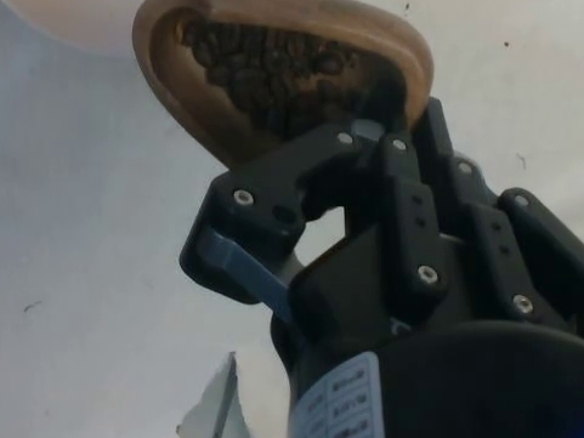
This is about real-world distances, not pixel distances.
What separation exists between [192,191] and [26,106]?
0.357 ft

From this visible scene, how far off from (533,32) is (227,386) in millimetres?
360

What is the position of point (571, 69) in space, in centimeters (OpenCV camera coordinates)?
(16.8, -9.0, 44.5)

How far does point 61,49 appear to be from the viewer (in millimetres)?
385

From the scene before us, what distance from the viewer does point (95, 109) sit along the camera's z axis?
41.3 centimetres

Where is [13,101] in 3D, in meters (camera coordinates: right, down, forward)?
(-0.149, -0.063, 0.402)

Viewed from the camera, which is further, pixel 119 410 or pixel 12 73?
pixel 119 410

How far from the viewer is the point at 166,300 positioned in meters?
0.527

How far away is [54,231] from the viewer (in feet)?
1.535

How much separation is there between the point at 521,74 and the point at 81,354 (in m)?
0.365

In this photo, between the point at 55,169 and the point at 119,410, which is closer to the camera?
the point at 55,169

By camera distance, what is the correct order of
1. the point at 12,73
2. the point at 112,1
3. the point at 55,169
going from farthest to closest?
the point at 55,169
the point at 12,73
the point at 112,1

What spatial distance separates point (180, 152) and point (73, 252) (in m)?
0.106

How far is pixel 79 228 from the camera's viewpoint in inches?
18.48

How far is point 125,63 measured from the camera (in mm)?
396

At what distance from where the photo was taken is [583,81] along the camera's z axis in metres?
0.453

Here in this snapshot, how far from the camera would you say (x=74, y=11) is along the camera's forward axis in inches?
13.14

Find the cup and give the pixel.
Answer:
[278, 63]
